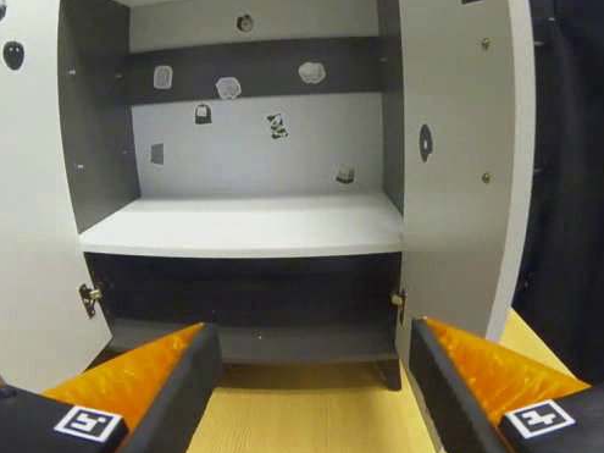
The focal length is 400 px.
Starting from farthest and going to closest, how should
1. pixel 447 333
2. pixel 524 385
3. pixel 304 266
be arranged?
pixel 304 266 > pixel 447 333 > pixel 524 385

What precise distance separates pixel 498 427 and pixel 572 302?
109.6 cm

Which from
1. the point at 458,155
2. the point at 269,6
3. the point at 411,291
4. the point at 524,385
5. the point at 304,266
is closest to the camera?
the point at 524,385

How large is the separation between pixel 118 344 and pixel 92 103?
18.22 inches

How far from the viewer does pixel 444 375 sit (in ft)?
0.368

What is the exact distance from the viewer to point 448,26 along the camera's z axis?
0.258 meters

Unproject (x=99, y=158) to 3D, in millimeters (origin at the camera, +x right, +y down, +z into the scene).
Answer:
(-351, -119, 600)

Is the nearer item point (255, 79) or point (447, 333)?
point (447, 333)

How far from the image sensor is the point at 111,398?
0.099m

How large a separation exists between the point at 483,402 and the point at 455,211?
234mm

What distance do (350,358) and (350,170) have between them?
1.278 ft

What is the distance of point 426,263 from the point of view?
0.393 m

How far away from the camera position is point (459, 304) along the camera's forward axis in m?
0.298

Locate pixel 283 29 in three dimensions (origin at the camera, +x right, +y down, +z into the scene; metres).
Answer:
(-0.036, -0.405, 0.630)

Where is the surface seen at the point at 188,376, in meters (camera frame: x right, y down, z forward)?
(-0.039, 0.062, 0.126)

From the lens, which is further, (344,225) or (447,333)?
(344,225)

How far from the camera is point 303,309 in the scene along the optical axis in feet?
2.291

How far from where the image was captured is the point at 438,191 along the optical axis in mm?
340

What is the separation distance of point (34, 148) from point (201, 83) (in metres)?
0.361

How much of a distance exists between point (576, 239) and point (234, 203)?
2.885ft

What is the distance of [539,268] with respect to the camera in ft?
3.233

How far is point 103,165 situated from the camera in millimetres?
614
